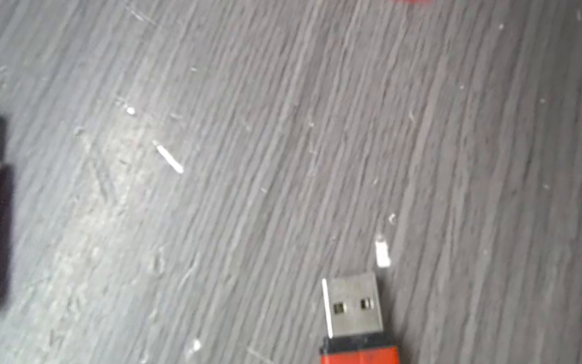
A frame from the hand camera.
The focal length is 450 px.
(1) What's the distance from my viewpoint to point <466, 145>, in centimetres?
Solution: 11.0 cm
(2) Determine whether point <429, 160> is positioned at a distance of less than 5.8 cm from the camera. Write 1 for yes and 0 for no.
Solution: 0
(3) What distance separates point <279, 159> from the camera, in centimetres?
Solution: 11.5 cm
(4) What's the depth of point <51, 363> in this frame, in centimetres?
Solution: 11.0 cm
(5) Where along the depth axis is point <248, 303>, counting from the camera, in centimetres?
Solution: 10.8 cm
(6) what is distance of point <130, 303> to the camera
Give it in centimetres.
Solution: 11.1 cm
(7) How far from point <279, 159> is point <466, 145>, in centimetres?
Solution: 4.8 cm
